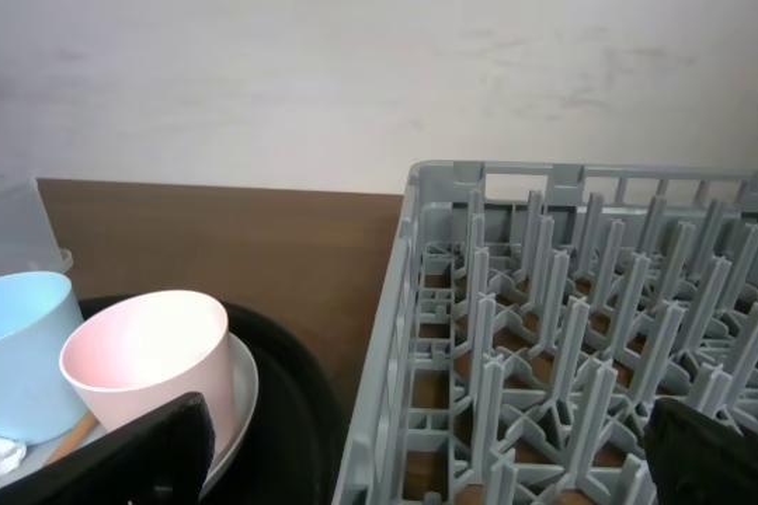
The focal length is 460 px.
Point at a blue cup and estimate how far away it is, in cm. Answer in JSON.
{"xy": [32, 407], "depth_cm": 25.1}
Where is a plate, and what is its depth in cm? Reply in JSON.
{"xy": [244, 378], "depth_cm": 26.7}
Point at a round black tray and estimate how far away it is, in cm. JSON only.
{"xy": [282, 470], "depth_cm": 26.4}
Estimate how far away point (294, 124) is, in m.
0.598
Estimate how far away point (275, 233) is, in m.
0.530
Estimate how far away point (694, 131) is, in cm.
55.6
